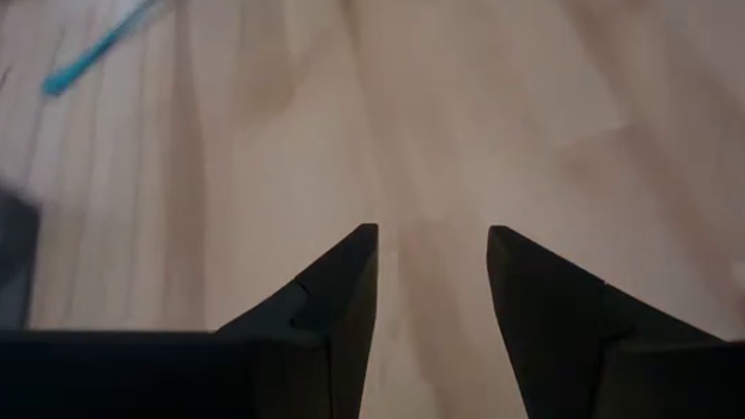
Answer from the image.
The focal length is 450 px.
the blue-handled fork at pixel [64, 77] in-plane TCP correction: left by 28.5cm, up by 0.3cm
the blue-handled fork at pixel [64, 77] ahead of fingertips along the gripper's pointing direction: 27.1cm
